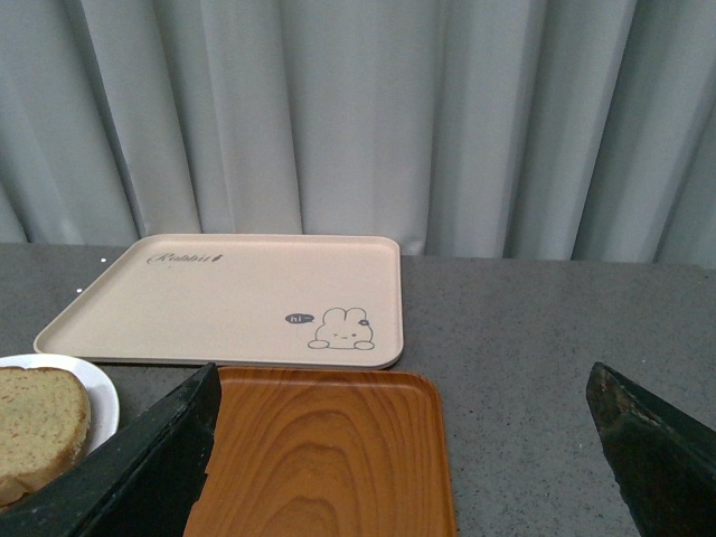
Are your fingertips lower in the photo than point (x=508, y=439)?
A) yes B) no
B)
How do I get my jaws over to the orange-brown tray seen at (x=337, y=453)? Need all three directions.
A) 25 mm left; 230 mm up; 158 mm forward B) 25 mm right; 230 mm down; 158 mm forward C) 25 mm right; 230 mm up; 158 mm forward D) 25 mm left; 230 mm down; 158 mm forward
D)
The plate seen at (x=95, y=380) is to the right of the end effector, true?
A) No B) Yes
A)
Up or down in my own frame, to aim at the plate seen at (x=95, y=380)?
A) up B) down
B)
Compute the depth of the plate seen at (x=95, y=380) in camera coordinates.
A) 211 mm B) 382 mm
B)
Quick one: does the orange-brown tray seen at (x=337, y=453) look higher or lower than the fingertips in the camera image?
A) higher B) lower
B)
